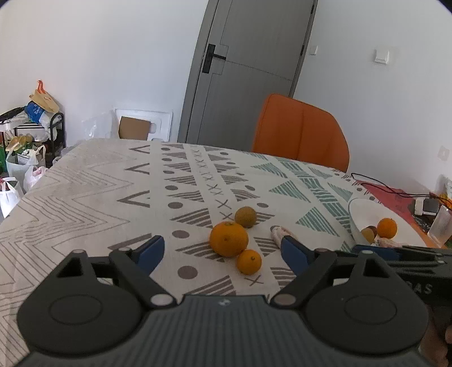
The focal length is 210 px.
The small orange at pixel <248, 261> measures 1.0 inches across.
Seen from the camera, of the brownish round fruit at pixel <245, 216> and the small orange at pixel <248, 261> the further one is the brownish round fruit.
